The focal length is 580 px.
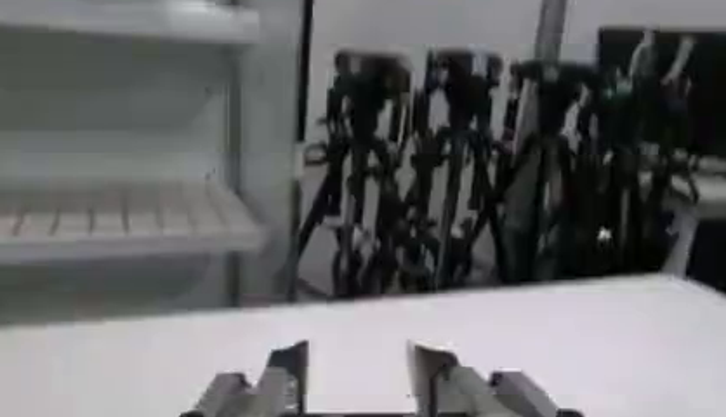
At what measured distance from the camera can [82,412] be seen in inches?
15.29

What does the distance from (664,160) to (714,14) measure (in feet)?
3.534

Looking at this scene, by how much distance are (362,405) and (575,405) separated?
0.572ft

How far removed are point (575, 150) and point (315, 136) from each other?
2.158ft

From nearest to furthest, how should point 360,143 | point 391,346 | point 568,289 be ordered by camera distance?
point 391,346
point 568,289
point 360,143

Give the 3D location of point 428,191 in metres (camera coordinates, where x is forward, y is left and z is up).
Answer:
(1.308, -0.144, 0.037)

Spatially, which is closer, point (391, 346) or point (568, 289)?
point (391, 346)

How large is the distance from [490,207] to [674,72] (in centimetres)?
81.5

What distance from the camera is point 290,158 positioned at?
0.936 m

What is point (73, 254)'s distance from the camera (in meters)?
0.889

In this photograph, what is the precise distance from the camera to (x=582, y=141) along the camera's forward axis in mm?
1479

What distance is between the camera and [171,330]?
51.5 cm

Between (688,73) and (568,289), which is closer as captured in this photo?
(568,289)

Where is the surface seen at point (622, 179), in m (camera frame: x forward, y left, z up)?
(1.500, -0.658, 0.072)

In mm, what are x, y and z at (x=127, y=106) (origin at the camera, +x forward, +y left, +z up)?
(1214, 510, 220)

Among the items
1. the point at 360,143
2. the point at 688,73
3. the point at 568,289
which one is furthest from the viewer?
the point at 688,73

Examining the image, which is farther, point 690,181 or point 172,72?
point 690,181

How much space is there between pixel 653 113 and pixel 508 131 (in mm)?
371

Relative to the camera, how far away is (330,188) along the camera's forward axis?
4.317ft

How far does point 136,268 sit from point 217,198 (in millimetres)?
263

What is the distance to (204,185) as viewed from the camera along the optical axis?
1.288 m

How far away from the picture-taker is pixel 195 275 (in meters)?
1.335

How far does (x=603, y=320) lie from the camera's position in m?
0.637
